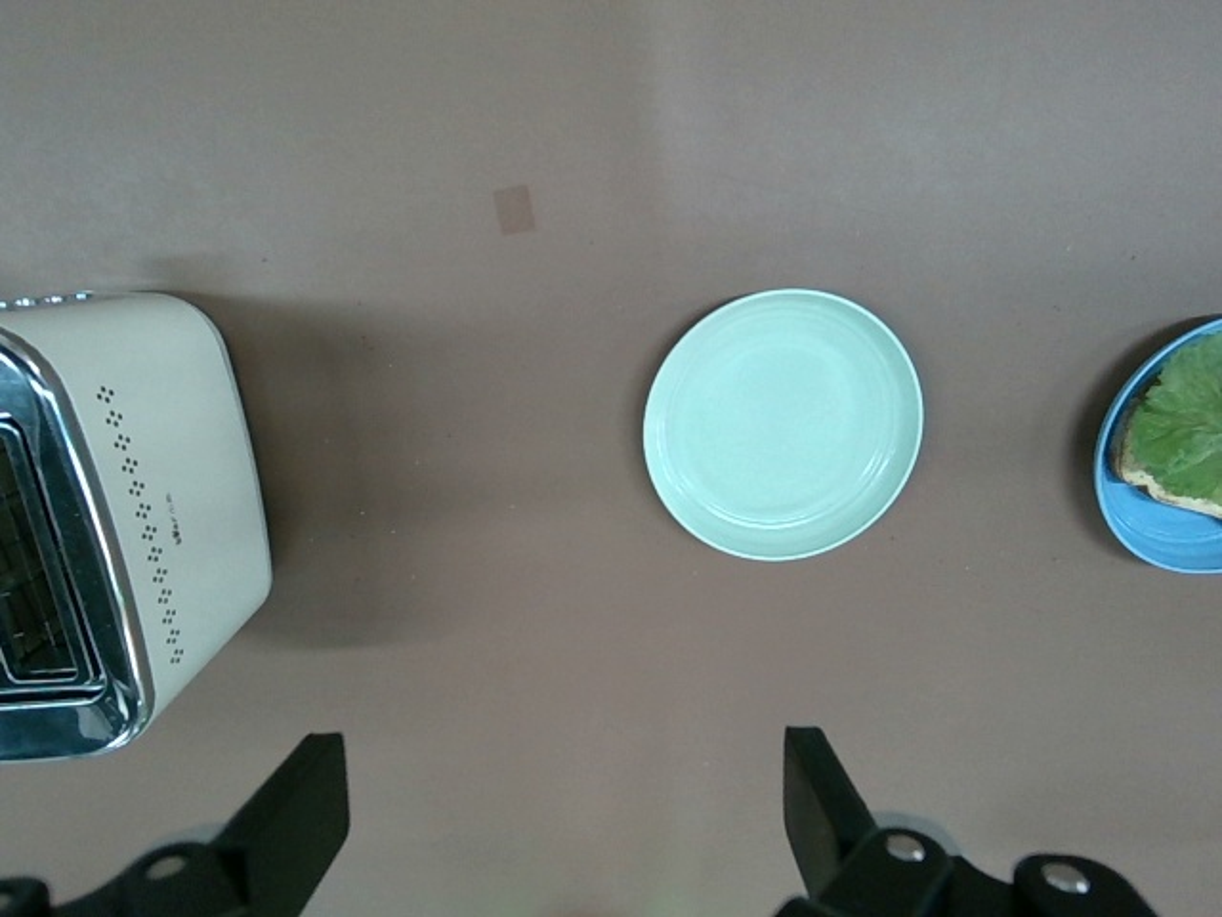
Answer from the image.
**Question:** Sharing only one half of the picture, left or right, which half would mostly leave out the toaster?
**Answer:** Right

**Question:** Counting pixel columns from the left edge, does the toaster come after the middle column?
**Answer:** No

